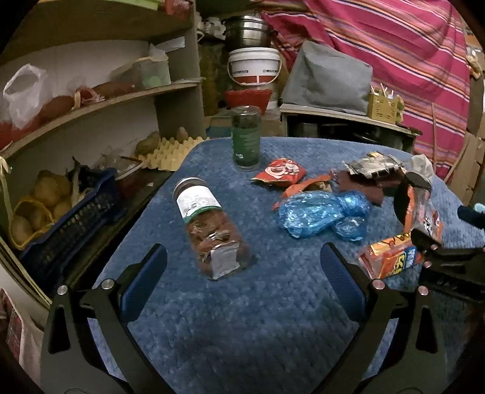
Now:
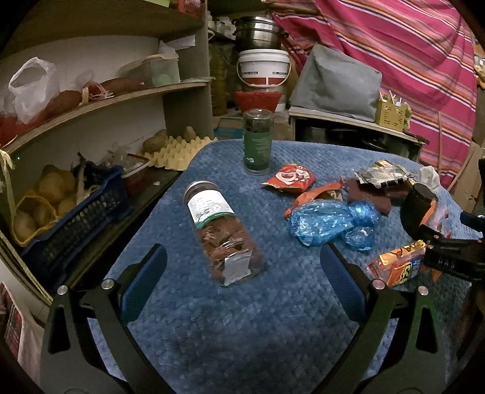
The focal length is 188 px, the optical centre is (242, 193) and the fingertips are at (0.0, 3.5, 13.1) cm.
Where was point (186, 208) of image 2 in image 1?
[176, 205]
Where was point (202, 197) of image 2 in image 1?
[190, 192]
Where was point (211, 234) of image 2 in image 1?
[198, 228]
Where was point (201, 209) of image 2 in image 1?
[189, 204]
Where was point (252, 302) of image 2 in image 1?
[241, 295]
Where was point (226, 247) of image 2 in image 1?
[212, 239]
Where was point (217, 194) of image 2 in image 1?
[205, 189]
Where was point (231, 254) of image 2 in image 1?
[216, 246]
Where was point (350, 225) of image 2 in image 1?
[340, 216]
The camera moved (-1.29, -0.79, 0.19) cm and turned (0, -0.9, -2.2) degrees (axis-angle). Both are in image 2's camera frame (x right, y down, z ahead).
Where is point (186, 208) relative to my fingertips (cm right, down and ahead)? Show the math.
Same point in image 1: (176, 205)
Lens distortion: small
With the camera's turn undone = (176, 205) rotated by (0, 0.9, 2.2) degrees = (179, 202)
Parallax in x = 179 - 186 = -7 px, too small to triangulate
Depth ~ 25.0 cm
Right of the camera ~ -7.6 cm
Down from the camera ~ 2.1 cm
From the fingertips = (right, down, depth) - fingertips = (-7.6, 2.1, 25.0) - (0.0, 3.5, 13.1) = (-7.6, -1.4, 11.9) cm
Between the fingers? no
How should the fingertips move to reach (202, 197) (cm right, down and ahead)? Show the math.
Same point in image 1: (190, 192)
Lens distortion: small
With the camera's turn undone = (190, 192) rotated by (0, 0.9, 2.2) degrees = (193, 190)
Parallax in x = 193 - 202 = -9 px, too small to triangulate
Depth ~ 23.4 cm
Right of the camera = (x - centre x) * depth / focal length = (202 - 242) * 23.4 / 188 = -5.0 cm
Down from the camera = (y - centre y) * depth / focal length = (197 - 193) * 23.4 / 188 = 0.5 cm
From the fingertips = (right, down, depth) - fingertips = (-5.0, 0.5, 23.4) - (0.0, 3.5, 13.1) = (-5.0, -3.0, 10.3) cm
Between the fingers? no
